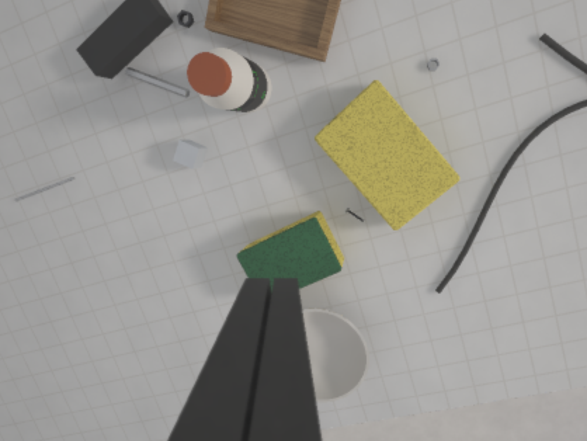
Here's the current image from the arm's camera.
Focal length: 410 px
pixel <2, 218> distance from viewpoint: 49.0 centimeters
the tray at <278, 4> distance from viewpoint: 37.5 centimeters
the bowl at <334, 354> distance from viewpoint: 43.7 centimeters
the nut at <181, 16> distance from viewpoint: 39.5 centimeters
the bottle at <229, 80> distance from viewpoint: 31.1 centimeters
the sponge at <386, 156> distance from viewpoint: 35.6 centimeters
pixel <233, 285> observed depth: 44.9 centimeters
